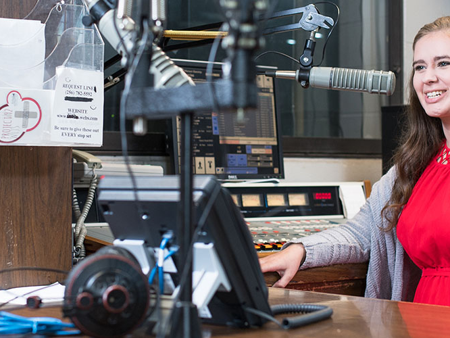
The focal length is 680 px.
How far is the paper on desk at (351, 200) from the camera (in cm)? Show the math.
Edge pixels: (351, 182), (351, 218)
Real size across the line of sight ≈ 12.1 cm
Apparent size = 218 − 182 = 36 px
Depth = focal length × real size ÷ apparent size = 680 × 12.1 ÷ 36 = 228.6 cm
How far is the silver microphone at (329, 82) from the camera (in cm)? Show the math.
Edge pixels: (265, 71), (395, 84)
Real size across the line of sight ≈ 20.8 cm
Apparent size = √((395 − 265)² + (84 − 71)²) = 131 px
Depth = focal length × real size ÷ apparent size = 680 × 20.8 ÷ 131 = 108.0 cm
